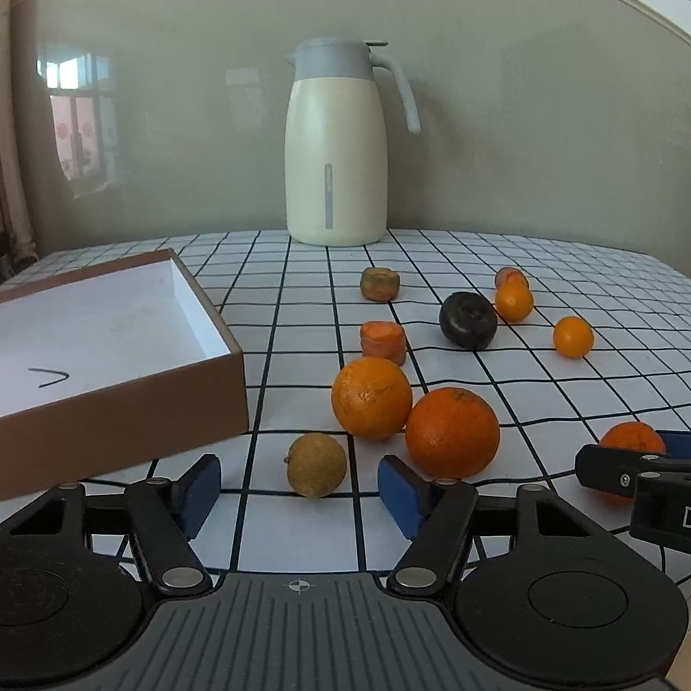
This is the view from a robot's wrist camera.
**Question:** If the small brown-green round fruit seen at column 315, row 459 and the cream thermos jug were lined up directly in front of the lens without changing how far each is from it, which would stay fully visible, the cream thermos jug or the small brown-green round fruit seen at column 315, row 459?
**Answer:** the small brown-green round fruit

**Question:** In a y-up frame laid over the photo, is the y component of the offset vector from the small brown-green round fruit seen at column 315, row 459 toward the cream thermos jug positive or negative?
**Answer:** positive

